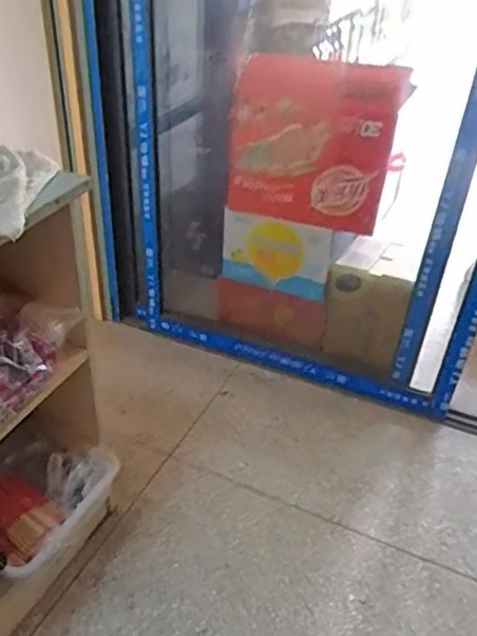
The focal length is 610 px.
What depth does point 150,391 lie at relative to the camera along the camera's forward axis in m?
1.700

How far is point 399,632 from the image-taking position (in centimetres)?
116.8

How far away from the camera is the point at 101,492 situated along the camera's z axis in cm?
112.0

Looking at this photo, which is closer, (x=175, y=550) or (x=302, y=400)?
(x=175, y=550)

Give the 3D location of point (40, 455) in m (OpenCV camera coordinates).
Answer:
(-0.413, 0.287, 1.203)

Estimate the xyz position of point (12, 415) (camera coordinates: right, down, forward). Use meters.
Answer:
(-0.361, 0.155, 0.920)

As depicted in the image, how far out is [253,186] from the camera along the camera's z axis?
1.647 meters

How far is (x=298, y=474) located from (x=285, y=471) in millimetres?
31

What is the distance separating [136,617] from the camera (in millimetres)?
1133

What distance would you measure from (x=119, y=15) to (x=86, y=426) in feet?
3.600

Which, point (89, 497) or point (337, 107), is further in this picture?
point (337, 107)

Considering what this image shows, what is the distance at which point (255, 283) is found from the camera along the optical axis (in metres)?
1.820

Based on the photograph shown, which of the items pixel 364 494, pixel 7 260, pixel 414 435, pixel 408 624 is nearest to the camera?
pixel 7 260

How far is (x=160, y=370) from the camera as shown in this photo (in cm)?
179.3

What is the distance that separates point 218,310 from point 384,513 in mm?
777

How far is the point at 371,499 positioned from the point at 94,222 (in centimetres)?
127.5

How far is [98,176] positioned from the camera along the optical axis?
199.9 cm

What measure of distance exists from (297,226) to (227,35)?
857mm

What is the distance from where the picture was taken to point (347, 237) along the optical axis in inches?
66.20

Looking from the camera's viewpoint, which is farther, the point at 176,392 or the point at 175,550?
the point at 176,392

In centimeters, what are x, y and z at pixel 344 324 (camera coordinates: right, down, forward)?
(27.9, 2.8, 172.4)

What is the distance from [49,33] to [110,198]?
499 mm

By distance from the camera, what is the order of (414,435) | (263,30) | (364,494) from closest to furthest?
(364,494) < (414,435) < (263,30)
